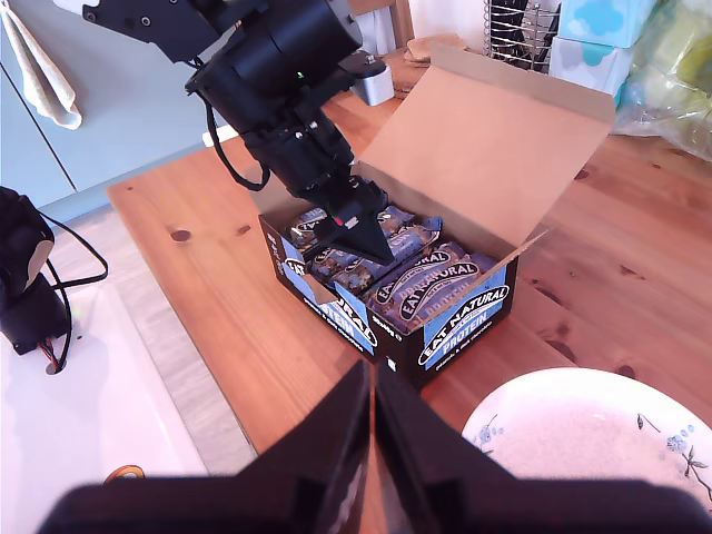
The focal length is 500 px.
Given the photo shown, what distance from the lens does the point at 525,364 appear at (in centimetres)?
46.5

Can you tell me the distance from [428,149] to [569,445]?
320 millimetres

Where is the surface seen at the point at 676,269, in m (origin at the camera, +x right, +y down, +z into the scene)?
(0.328, 0.000, 0.529)

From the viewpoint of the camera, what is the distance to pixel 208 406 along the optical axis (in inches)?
53.93

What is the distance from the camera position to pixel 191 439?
0.436 m

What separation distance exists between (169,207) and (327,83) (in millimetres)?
454

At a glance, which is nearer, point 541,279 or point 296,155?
point 296,155

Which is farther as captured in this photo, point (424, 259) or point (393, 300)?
point (424, 259)

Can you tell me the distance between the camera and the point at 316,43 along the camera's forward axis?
0.317 meters

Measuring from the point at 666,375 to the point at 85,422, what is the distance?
1.698 ft

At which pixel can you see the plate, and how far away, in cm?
(523, 417), 40.8 cm

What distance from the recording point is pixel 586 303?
0.511m

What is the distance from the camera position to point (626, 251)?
55.7cm

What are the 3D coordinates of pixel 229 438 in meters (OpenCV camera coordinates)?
(-0.342, 0.432, 1.289)

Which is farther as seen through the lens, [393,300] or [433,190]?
[433,190]

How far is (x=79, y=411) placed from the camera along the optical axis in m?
0.466

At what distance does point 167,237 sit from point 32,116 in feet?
5.188

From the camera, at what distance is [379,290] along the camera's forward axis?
1.525 feet
